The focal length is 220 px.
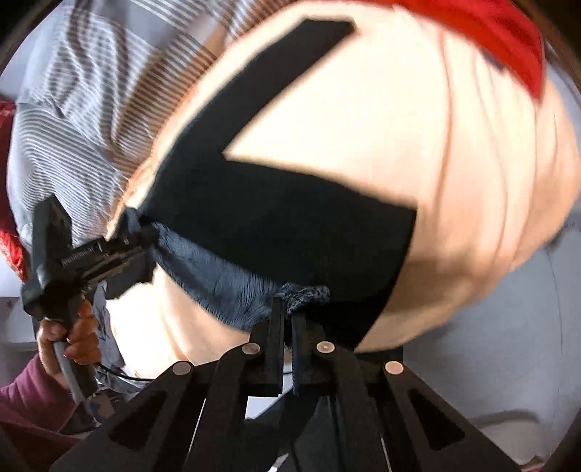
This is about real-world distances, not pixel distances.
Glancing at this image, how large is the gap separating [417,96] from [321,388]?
0.20 meters

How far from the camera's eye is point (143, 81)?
288 mm

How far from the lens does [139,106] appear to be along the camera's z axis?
1.107 ft

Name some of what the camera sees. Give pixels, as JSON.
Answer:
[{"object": "red cushion", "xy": [501, 33]}]

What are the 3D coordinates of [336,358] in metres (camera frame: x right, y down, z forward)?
(0.018, 0.041, 0.075)

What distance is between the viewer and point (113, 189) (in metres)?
0.49

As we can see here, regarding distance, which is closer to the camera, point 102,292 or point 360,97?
point 360,97

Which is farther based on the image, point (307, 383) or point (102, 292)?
point (102, 292)

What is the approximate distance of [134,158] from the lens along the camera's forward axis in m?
0.45

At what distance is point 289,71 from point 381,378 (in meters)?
0.29

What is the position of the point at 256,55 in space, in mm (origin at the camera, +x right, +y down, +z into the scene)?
(-48, -293, 249)

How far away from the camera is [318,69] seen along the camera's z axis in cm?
18.2

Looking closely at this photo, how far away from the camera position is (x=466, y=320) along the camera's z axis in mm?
469

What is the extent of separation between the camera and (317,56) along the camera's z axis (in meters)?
0.18

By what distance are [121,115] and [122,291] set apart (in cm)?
43.5

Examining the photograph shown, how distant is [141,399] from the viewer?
50mm

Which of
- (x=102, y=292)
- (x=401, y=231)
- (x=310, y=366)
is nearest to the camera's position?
(x=310, y=366)

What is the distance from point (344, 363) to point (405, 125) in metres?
0.17
